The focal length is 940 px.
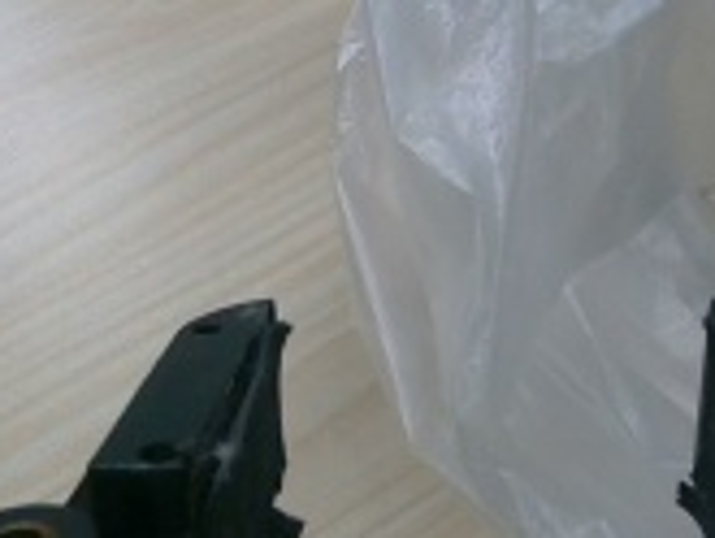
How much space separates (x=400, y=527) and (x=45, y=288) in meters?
0.11

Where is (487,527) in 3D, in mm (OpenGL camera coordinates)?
(26, -52, -185)

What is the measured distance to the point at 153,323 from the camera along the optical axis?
0.760 ft

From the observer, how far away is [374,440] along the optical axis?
0.662 ft

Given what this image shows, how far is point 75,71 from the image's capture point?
12.00 inches

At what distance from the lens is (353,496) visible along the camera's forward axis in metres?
0.19

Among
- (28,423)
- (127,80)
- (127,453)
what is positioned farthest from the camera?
(127,80)

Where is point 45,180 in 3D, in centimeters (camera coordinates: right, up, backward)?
(-8.8, 2.5, -27.2)

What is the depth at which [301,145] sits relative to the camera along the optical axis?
0.883ft

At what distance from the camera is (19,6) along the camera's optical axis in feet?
1.10

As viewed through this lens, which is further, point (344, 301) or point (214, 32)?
point (214, 32)

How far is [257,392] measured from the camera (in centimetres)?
9.2

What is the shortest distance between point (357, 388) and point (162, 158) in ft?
0.33

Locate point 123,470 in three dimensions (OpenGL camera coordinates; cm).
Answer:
(-1.8, -1.5, -7.2)

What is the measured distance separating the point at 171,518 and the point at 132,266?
0.587 feet

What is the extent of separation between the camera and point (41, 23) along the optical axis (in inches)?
12.83

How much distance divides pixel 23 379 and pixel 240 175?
79mm

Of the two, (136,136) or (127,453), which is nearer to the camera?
(127,453)

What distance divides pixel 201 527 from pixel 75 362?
0.16 meters

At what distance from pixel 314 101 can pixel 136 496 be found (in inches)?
8.61

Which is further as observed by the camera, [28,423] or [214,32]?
[214,32]

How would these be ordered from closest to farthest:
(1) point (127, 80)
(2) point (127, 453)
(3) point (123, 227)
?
(2) point (127, 453)
(3) point (123, 227)
(1) point (127, 80)

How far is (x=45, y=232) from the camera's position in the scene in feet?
0.85
